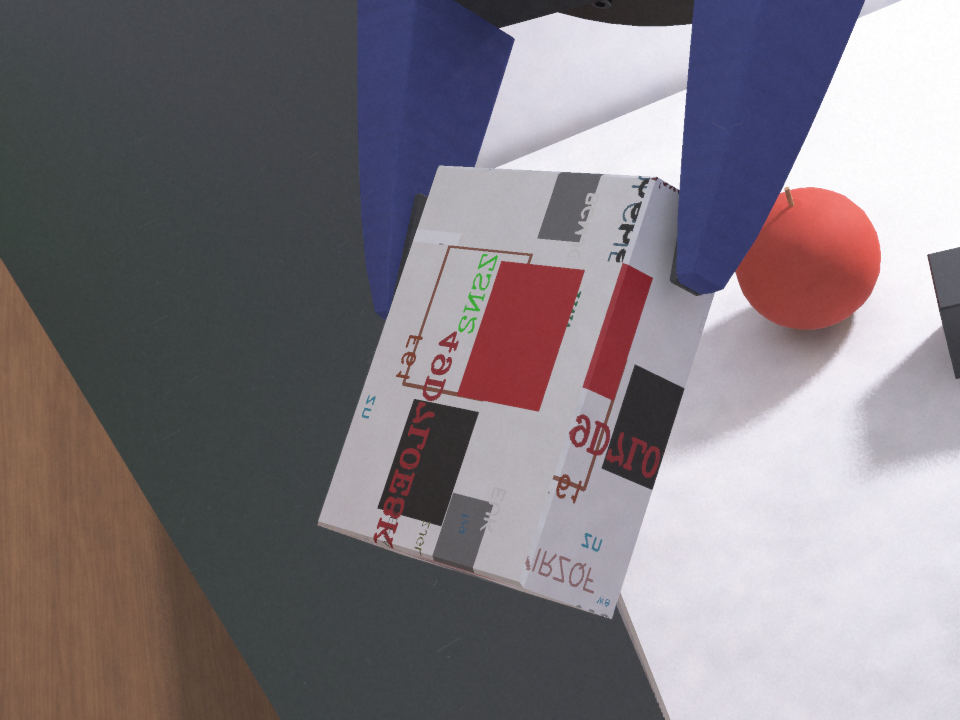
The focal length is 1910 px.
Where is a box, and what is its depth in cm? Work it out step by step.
Position in the image: (524, 382)
Edges: (464, 573), (590, 173)
Span in pixels = sqrt((590 - 464)**2 + (573 - 173)**2) = 419 px
Real span ~ 8.1 cm
Depth = focal length * real span / span in pixels = 1910 * 8.1 / 419 = 36.9 cm
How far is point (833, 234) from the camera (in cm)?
88.1
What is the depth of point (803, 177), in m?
1.02
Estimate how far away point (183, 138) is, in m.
3.43
